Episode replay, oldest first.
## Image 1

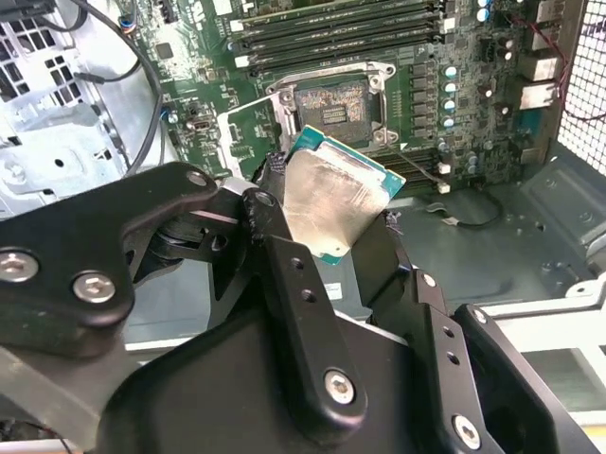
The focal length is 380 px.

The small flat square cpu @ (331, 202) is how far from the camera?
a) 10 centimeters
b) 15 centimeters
b
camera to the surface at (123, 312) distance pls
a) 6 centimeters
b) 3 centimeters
a
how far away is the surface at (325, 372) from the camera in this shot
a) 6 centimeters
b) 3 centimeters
a
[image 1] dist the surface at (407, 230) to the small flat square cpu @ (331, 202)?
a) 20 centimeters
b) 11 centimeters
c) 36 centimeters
a
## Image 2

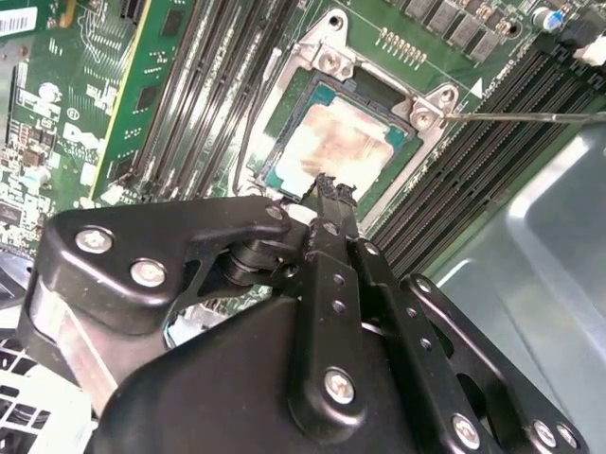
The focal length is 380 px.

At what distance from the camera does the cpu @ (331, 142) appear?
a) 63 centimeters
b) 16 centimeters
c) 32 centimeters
b
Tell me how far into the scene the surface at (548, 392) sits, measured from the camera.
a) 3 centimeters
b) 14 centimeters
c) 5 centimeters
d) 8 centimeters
b
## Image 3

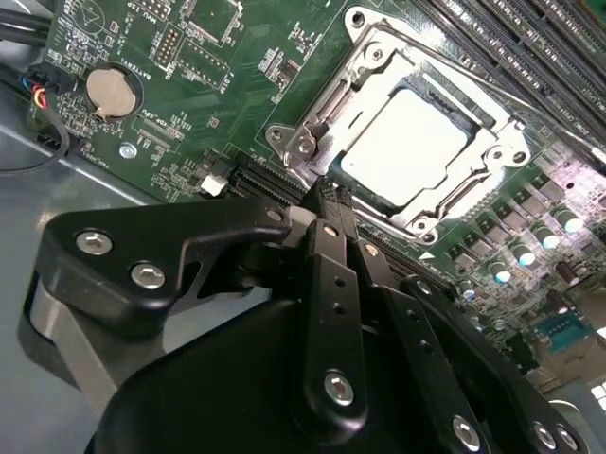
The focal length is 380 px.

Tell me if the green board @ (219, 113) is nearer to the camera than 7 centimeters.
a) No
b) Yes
a
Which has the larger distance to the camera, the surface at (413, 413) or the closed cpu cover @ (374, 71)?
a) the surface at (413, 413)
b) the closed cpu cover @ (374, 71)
b
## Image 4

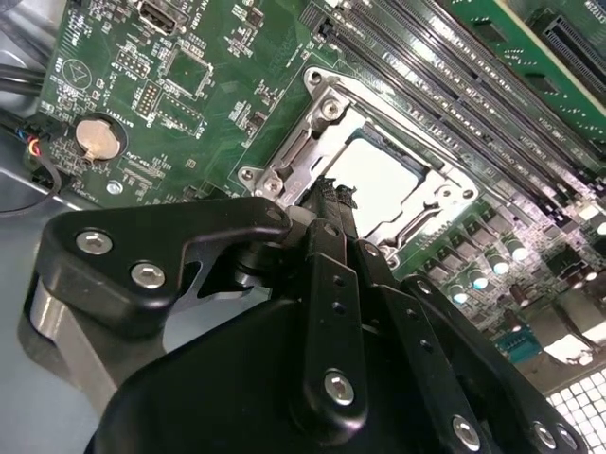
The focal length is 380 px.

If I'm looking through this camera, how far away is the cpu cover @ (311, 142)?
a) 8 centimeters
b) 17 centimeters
b
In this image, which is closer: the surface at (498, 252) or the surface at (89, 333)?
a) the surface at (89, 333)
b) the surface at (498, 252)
a
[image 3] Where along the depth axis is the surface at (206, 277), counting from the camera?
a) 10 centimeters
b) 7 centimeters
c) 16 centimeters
a
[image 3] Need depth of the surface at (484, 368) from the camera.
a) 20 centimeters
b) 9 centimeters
b
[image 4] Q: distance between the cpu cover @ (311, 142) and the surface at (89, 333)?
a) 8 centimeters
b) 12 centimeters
b
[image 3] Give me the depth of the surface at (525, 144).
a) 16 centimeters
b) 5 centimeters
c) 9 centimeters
a
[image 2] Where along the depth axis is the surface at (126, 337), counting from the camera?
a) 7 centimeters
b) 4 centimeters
a
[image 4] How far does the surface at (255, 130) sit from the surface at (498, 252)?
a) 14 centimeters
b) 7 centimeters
a
